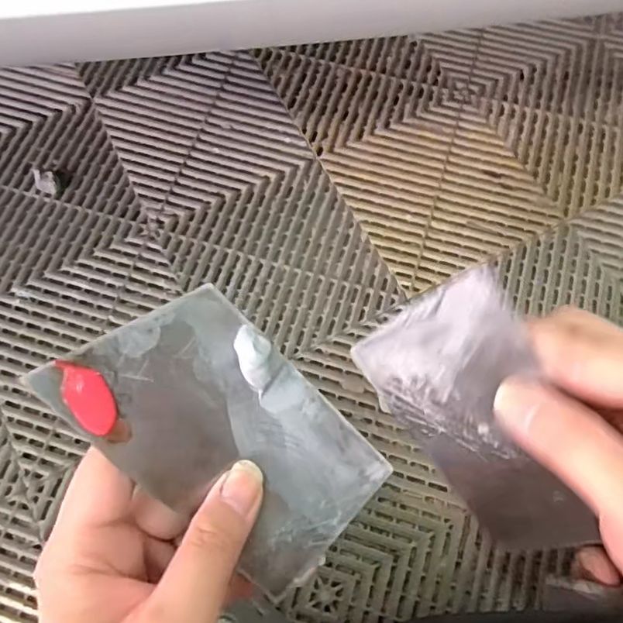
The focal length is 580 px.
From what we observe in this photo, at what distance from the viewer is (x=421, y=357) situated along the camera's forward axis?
0.243 meters

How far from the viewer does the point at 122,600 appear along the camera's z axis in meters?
0.207

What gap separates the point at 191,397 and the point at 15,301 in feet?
1.466

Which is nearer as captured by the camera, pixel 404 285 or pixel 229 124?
pixel 404 285

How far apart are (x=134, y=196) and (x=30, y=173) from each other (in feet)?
0.382

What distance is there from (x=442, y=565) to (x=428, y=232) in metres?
0.334

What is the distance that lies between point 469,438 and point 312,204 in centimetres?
43.2

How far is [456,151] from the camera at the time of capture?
0.668 m

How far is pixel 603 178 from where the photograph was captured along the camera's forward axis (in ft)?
2.149

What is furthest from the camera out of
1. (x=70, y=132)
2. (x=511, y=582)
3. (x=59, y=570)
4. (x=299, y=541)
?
(x=70, y=132)

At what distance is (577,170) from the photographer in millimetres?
658

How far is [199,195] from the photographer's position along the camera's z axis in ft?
2.115

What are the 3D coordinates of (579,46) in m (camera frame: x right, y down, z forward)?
(0.338, -0.334, 0.729)

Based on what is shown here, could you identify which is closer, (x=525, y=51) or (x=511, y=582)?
(x=511, y=582)

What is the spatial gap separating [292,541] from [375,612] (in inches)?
12.25

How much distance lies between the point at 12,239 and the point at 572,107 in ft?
2.156

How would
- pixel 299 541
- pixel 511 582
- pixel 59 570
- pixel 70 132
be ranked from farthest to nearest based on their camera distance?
pixel 70 132
pixel 511 582
pixel 299 541
pixel 59 570

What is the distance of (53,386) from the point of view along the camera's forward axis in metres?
0.214

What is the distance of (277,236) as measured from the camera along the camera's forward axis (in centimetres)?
63.0

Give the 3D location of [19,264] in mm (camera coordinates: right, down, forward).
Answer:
(-307, -49, 609)

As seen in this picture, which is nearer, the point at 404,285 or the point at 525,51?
the point at 404,285

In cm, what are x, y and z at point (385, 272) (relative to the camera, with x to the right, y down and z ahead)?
(7.9, -4.2, 61.5)

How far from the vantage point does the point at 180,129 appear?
0.675 m
